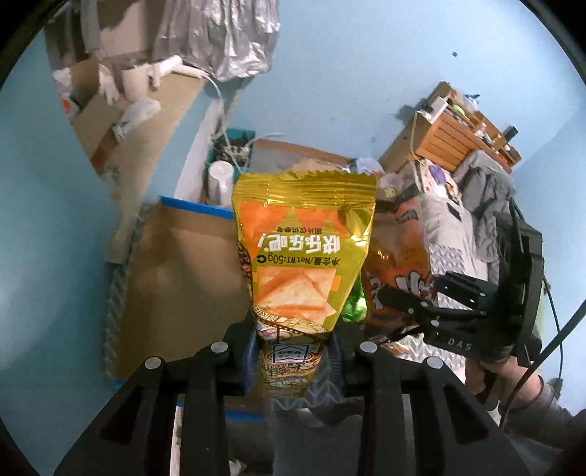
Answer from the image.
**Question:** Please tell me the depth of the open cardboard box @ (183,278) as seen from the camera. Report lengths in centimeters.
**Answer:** 38.7 centimeters

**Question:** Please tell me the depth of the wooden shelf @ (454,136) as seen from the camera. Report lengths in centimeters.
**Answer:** 104.3 centimeters

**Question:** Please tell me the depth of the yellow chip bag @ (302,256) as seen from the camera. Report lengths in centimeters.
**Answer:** 6.8 centimeters

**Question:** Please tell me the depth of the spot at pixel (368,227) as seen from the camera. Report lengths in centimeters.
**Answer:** 6.5 centimeters

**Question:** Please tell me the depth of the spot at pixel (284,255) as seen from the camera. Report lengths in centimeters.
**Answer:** 6.8 centimeters

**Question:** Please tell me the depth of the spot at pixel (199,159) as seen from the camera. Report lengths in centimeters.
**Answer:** 102.3 centimeters

